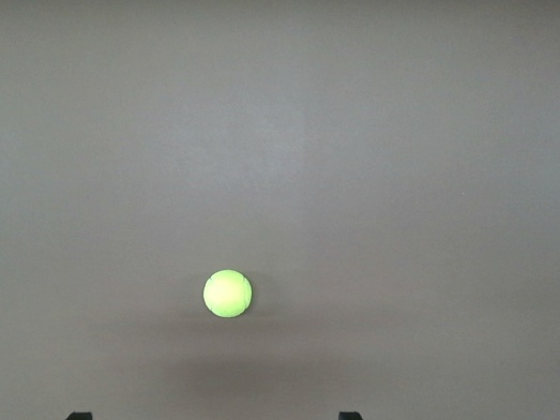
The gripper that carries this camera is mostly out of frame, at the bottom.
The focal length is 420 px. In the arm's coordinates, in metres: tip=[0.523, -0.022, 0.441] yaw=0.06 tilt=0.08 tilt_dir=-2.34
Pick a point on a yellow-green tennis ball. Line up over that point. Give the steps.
Yellow-green tennis ball: at (226, 289)
Spot straight below the gripper: (254, 261)
Error right in the picture ≈ -0.037 m
Error up in the picture ≈ -0.032 m
Picture right, in the arm's axes = (cos(yaw), sin(yaw)) = (cos(0.06), sin(0.06)) = (0.998, 0.060)
Picture up, in the arm's axes = (-sin(yaw), cos(yaw)) = (-0.060, 0.998)
Move = error right × picture right + error up × picture up = -0.037 × (0.998, 0.060) + (-0.032) × (-0.060, 0.998) = (-0.035, -0.034) m
Goal = tip + move = (0.523, -0.022) + (-0.035, -0.034) = (0.488, -0.056) m
Distance to move = √((-0.035)² + (-0.034)²) = 0.049 m
Lined up before the move (within 0.02 m)? 0.049 ≥ 0.02, so no
